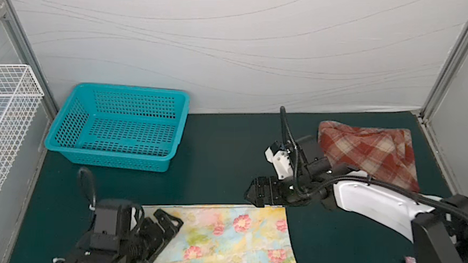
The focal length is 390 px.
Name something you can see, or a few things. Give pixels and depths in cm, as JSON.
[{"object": "teal plastic basket", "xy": [116, 127], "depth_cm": 120.5}]
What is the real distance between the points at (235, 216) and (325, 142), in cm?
34.5
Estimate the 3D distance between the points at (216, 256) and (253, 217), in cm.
13.7
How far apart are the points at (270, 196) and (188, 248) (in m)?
0.24
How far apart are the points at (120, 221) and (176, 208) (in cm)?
32.4
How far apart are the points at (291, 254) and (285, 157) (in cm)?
26.8
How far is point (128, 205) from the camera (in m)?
0.69
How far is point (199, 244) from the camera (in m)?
0.94
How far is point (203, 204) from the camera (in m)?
1.01
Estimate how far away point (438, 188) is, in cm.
108.6
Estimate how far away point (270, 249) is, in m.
0.93
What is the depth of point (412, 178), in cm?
106.3
